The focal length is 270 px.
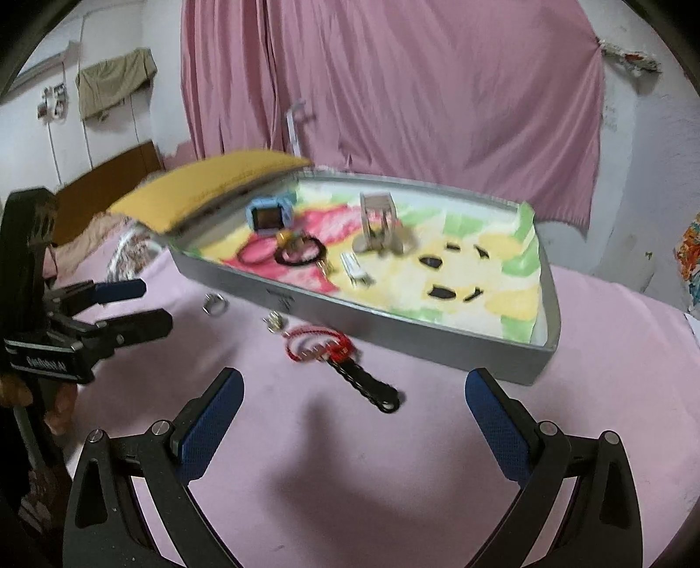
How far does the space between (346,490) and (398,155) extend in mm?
1352

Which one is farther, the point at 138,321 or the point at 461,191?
the point at 461,191

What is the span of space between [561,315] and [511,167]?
112.2cm

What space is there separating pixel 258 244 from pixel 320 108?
1281mm

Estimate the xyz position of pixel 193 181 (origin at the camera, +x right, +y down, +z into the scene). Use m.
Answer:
(-0.419, -0.298, 0.574)

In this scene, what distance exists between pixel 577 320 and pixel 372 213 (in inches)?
8.34

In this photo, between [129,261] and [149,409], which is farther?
[129,261]

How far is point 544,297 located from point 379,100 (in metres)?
1.261

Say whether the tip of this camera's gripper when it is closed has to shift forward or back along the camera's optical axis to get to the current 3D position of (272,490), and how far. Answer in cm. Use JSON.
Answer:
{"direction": "back", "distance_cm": 2.0}

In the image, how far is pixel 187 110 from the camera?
134.9 centimetres

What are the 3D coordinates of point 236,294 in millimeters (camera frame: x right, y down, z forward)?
(-100, 0, 219)

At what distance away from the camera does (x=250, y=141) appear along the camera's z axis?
1421mm

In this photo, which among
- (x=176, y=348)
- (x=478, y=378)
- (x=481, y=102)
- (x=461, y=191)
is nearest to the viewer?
(x=478, y=378)

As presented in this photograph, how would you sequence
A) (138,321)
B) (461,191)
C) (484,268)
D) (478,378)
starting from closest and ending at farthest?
(478,378), (138,321), (484,268), (461,191)

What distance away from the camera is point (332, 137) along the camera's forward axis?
1250mm

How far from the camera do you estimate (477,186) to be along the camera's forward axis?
3.630 feet

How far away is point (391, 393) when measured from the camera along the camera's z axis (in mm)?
145

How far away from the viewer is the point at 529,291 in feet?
0.632

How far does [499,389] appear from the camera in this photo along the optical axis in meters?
0.084

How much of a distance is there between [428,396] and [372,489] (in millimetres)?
64

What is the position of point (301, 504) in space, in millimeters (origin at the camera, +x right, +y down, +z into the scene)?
(-26, 107, 104)

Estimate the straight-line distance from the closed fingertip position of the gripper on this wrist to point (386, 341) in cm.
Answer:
4.6

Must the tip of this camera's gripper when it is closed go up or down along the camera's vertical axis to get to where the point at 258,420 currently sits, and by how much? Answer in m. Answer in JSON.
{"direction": "down", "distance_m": 0.039}

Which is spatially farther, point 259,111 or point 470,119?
point 259,111

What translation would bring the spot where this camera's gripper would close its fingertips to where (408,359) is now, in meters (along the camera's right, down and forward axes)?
(0.036, 0.006, 0.040)

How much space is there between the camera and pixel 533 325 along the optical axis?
0.541ft

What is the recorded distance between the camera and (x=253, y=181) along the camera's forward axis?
0.690 m
